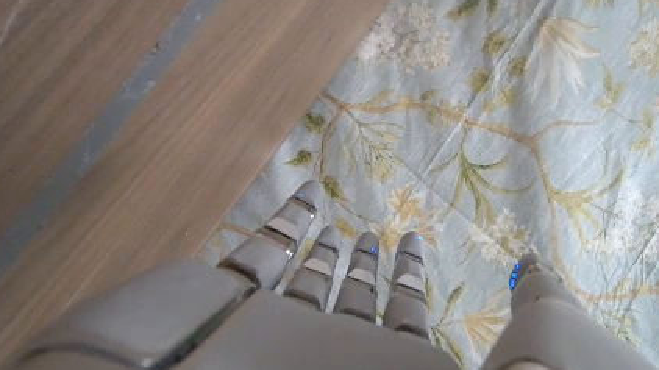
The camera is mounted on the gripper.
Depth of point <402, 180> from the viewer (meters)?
Depth: 0.473 meters.

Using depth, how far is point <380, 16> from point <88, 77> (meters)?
It's about 0.387 meters.

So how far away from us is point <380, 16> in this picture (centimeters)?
About 49.3 centimeters from the camera.

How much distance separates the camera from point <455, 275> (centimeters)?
The camera is 45.6 centimeters from point <455, 275>.

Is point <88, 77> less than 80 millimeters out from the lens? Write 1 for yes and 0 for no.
0

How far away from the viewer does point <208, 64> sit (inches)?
I'd estimate 10.4 inches.

